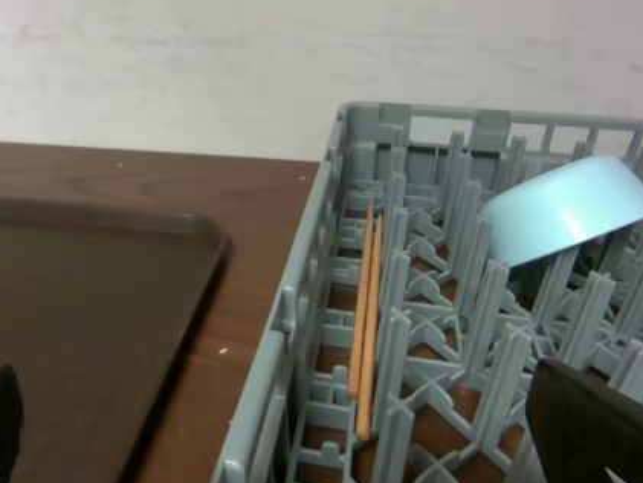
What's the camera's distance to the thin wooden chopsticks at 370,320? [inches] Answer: 13.0
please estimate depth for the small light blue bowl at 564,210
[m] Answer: 0.301
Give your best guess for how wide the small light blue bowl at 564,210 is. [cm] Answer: 5.0
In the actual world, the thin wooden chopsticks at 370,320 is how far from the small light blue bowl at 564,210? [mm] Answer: 138
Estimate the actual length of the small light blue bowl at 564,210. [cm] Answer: 10.5
